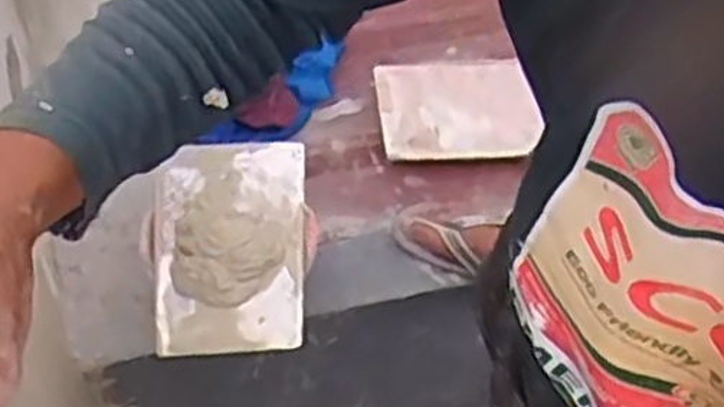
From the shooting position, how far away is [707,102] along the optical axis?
280 mm

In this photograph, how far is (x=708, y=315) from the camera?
1.163 feet

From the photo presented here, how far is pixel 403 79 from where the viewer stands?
166.7 cm

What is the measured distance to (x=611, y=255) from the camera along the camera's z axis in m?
0.364

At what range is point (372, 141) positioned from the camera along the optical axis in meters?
1.693

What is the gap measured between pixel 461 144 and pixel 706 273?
4.437ft

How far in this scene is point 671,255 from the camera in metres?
0.334

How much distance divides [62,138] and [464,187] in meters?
1.240

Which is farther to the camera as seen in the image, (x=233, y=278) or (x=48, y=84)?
(x=233, y=278)

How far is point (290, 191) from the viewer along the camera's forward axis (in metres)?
1.412

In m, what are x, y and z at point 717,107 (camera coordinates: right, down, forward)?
(0.100, -0.027, 0.277)

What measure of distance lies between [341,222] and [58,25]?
67.0cm

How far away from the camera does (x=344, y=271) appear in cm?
153.2

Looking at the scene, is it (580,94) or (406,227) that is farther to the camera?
(406,227)

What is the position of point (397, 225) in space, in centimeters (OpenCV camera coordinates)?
(5.5, 3.3, 151.4)

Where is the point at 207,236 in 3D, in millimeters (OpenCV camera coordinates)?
(-203, 44, 1291)

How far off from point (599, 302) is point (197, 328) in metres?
0.917

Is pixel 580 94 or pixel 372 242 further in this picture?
pixel 372 242

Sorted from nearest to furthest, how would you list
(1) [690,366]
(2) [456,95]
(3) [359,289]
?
1. (1) [690,366]
2. (3) [359,289]
3. (2) [456,95]

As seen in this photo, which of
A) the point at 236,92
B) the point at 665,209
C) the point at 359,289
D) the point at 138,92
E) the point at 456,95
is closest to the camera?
the point at 665,209

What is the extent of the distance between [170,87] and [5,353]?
0.148 meters

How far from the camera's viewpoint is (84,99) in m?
0.416

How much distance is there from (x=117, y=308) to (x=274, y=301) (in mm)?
294
